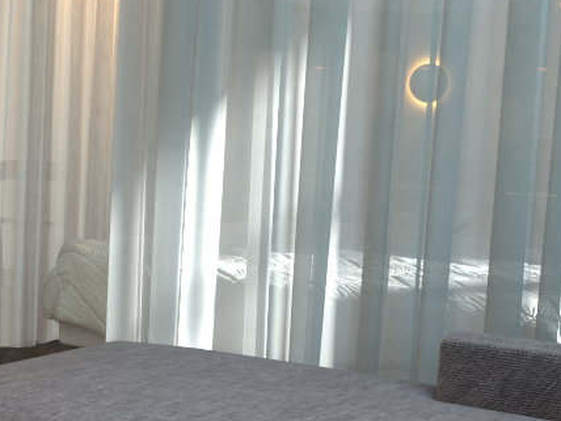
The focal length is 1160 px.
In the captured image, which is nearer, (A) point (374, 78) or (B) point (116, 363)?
(B) point (116, 363)

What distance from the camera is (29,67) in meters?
3.41

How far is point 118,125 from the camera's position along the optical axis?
3273 millimetres

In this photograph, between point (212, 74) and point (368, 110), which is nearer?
point (368, 110)

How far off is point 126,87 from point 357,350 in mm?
986

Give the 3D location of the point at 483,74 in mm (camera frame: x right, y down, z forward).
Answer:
(470, -318, 2804)

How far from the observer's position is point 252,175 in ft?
10.1

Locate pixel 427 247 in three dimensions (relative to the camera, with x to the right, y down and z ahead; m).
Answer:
(0.36, 0.09, 2.88)

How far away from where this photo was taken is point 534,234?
276cm

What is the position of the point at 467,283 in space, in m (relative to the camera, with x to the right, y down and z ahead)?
(0.44, 0.18, 2.84)

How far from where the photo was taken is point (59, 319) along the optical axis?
3.39m

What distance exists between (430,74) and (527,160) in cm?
31

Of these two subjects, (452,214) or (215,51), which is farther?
(215,51)

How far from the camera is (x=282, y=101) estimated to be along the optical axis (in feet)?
9.97

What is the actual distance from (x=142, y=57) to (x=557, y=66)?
1.13m

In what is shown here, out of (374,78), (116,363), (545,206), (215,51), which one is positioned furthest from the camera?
(215,51)

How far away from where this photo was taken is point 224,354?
9.08 feet

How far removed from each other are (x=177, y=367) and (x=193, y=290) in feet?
2.14

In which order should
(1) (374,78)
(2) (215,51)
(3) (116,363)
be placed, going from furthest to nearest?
(2) (215,51), (1) (374,78), (3) (116,363)

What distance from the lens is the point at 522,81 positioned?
9.07 feet

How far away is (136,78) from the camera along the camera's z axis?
3.24 meters

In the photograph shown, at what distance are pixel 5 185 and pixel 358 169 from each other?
3.77ft

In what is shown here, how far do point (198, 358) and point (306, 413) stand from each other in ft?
1.78
